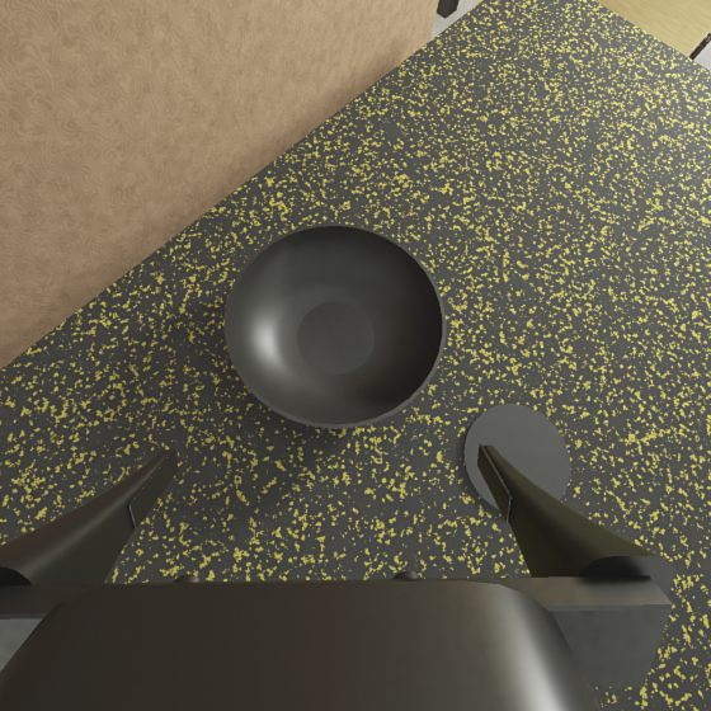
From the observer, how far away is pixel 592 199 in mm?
406

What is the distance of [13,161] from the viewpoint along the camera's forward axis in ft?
1.113

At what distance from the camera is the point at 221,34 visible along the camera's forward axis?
40.5 cm

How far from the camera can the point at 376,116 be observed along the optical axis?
0.421 m

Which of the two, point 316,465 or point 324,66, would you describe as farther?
point 324,66

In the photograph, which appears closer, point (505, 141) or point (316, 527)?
point (316, 527)

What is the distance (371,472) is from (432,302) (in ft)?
0.491

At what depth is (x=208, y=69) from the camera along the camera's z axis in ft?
1.379

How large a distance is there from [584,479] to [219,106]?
57.3 centimetres

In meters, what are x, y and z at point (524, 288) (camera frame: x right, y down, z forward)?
(0.168, -0.066, 0.367)

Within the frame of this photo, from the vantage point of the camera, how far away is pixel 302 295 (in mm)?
340

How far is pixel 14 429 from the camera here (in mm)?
296

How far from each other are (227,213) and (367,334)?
18.7cm

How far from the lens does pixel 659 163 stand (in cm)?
42.9

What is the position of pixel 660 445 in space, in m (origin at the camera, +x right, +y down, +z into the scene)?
(0.271, 0.079, 0.329)

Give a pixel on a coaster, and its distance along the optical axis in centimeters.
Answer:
[519, 447], 31.5 centimeters

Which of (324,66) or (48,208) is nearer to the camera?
(48,208)

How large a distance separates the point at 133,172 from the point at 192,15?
17.0cm

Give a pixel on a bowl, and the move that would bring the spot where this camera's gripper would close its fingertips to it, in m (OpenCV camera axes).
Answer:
(335, 325), offset (-0.009, -0.058, 0.223)
